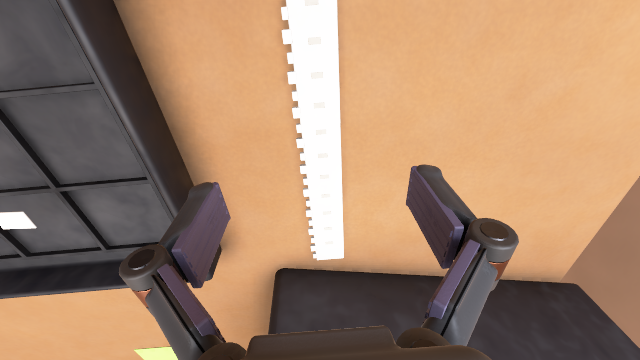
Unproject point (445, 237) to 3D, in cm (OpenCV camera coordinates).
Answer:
(4.8, 2.2, 9.9)

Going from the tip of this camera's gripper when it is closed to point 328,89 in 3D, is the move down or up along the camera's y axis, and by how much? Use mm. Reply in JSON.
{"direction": "up", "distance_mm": 101}

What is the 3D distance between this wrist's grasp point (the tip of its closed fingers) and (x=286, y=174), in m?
0.20

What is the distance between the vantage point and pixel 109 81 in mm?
208

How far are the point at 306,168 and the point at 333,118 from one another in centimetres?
7.1

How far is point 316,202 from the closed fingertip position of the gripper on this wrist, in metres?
0.22

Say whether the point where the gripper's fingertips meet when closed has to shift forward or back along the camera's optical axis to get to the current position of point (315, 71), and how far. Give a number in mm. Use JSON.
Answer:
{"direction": "forward", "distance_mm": 121}

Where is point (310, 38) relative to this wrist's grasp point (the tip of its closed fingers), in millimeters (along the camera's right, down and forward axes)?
(-7, -138, 104)

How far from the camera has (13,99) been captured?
25.7 cm

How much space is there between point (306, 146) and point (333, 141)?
3.2 centimetres

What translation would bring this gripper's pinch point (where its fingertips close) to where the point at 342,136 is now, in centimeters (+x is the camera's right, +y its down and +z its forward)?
(2.8, -5.8, 16.6)

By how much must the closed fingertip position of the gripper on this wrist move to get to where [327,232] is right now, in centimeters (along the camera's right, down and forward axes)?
(1.3, 7.2, 24.9)

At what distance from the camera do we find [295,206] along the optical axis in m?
0.36

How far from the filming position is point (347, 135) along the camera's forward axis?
30.2 centimetres

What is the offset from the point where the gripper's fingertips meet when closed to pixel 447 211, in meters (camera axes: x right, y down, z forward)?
(0.051, 0.006, -0.036)

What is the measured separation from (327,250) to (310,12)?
0.32 metres

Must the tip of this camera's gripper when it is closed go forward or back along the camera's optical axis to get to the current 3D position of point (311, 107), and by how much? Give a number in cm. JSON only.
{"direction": "forward", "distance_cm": 14.1}

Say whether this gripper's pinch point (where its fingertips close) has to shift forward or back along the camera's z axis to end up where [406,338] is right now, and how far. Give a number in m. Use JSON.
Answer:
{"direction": "back", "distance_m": 0.073}

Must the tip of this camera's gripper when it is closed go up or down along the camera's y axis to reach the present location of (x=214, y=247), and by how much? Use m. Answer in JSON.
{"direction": "down", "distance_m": 0.025}

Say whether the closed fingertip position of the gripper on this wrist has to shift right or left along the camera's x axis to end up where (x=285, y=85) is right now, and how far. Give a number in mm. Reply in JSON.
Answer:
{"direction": "left", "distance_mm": 34}
